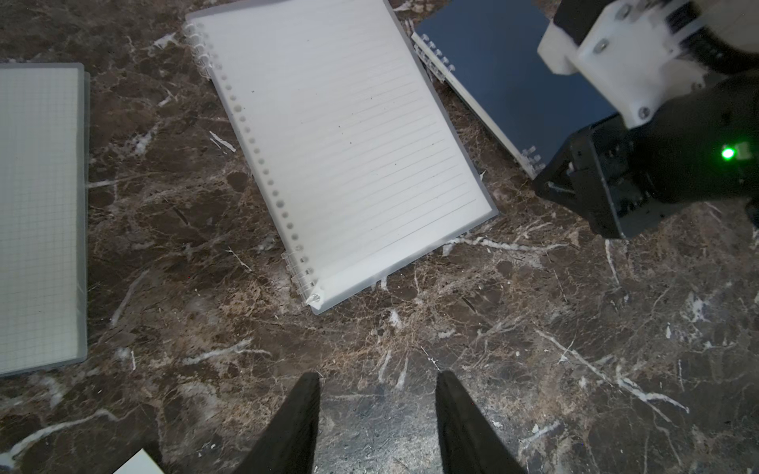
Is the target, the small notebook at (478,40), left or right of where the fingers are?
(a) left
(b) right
(b) right
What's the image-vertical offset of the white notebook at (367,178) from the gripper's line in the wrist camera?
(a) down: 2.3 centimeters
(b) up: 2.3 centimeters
(b) up: 2.3 centimeters
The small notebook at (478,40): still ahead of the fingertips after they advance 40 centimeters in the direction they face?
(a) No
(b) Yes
(a) No
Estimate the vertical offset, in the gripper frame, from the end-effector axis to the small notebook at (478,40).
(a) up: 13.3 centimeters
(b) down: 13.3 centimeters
(a) up: 13.3 centimeters
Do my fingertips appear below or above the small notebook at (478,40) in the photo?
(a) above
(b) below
(b) below
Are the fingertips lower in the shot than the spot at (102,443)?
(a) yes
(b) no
(b) no
